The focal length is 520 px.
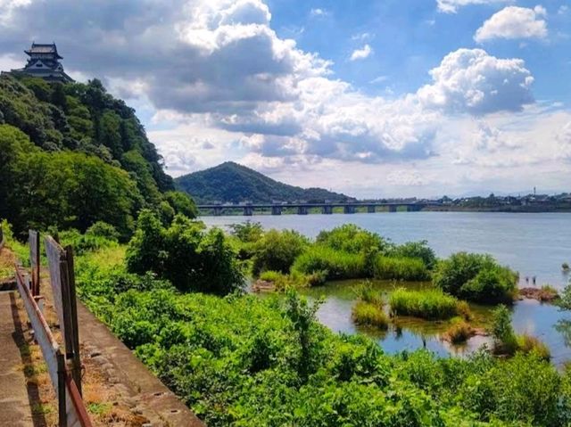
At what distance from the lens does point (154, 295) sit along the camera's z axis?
11.9 m

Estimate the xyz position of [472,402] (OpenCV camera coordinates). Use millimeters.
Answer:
(3121, 3158, 8727)

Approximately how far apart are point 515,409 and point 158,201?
57021 mm

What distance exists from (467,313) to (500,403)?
12248 mm

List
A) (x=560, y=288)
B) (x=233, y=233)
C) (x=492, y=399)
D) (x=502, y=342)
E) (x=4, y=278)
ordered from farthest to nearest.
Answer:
(x=233, y=233)
(x=560, y=288)
(x=502, y=342)
(x=4, y=278)
(x=492, y=399)

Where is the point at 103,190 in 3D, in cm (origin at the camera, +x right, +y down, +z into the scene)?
(-1355, -173, 3900)

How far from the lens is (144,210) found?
1845 cm

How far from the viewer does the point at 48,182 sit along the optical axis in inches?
1367

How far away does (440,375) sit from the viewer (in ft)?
32.2

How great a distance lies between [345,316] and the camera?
19.8 metres

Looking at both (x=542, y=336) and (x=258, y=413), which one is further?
(x=542, y=336)

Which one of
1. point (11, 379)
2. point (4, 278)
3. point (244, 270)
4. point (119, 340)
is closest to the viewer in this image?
point (11, 379)

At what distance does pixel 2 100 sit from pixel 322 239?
29.0 meters

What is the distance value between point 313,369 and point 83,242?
19.3 meters

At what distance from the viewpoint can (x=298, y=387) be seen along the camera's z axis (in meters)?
6.86

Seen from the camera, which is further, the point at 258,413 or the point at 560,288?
the point at 560,288

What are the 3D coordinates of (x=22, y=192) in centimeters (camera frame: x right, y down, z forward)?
(-1717, -134, 3416)

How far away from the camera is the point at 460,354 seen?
15383mm

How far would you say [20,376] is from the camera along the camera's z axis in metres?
5.21

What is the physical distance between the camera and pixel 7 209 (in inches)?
1329

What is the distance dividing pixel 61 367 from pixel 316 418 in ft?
9.39

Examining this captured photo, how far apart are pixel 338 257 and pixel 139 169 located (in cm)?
4282

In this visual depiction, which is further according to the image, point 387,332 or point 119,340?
point 387,332
